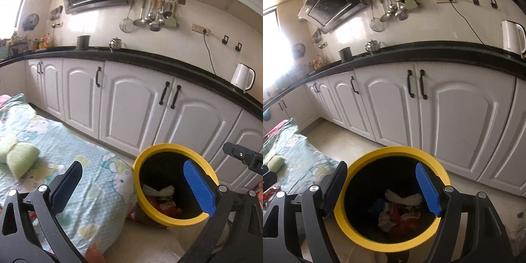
Length of the straight line joining point (340, 135) and the bin located at (360, 236)? [cm] 130.0
In three-dimensional space, how far apart are point (455, 146) and point (443, 200)? [cm] 55.2
How far away from the viewer does the bin located at (360, 236) sit? [cm] 17.0
Determine whether point (312, 50) is positioned at a distance of less than 400 centimetres from the camera. yes
In terms of depth, which comes first from the camera: point (340, 135) or point (399, 197)? point (399, 197)
